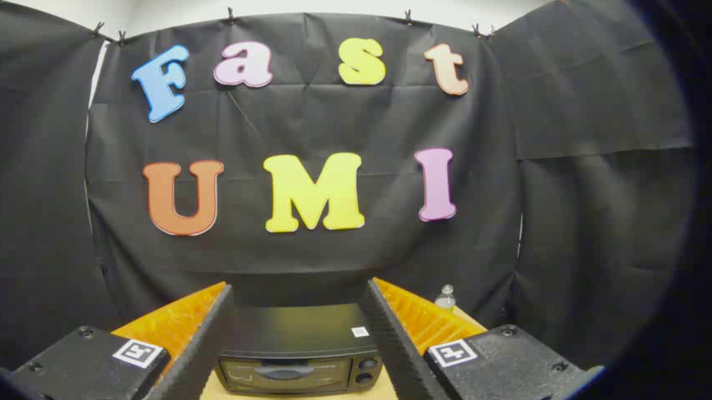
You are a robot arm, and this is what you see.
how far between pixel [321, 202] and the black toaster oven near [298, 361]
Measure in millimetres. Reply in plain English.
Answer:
Straight line: 608 mm.
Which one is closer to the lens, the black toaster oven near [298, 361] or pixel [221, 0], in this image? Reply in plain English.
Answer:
The black toaster oven near [298, 361] is closest.
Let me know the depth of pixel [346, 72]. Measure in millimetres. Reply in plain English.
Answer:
903 mm.
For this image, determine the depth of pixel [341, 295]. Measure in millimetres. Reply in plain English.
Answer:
Pixel [341, 295] sits about 887 mm away.
